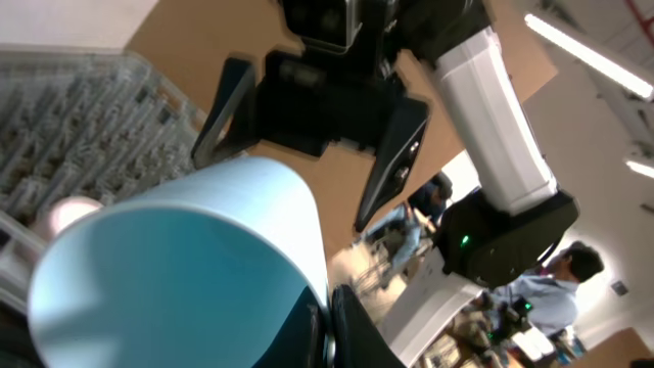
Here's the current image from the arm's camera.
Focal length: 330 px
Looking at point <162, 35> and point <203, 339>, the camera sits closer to point <203, 339>.
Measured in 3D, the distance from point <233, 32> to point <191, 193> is 86.1 centimetres.
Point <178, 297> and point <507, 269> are 33.7 centimetres apart.
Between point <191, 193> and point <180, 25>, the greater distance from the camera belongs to point <180, 25>.
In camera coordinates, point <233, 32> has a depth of 81.9 centimetres.
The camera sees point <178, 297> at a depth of 11.7 centimetres.
